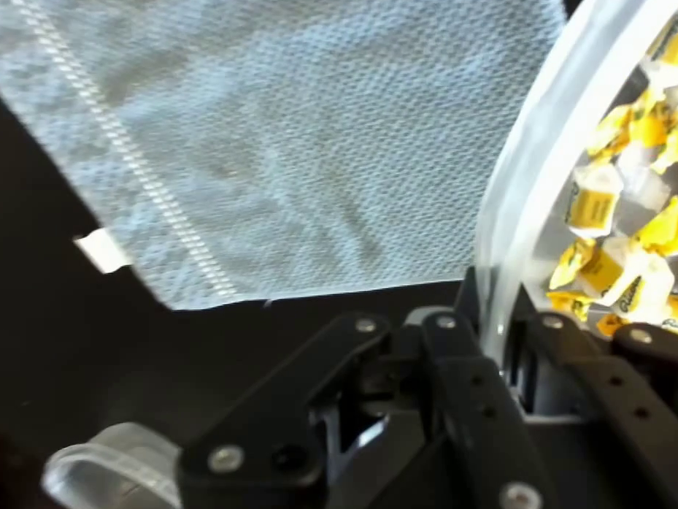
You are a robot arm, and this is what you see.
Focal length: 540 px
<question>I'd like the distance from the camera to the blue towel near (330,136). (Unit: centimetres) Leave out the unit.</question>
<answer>30.8</answer>
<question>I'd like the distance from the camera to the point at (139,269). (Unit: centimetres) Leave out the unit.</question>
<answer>43.1</answer>
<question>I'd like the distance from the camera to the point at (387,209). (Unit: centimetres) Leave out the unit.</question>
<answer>32.4</answer>
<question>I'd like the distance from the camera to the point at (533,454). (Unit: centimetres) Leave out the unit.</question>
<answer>7.4</answer>
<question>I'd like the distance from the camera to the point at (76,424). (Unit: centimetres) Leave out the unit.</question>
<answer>61.8</answer>
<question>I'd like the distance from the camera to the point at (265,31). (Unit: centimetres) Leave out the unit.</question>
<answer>28.6</answer>
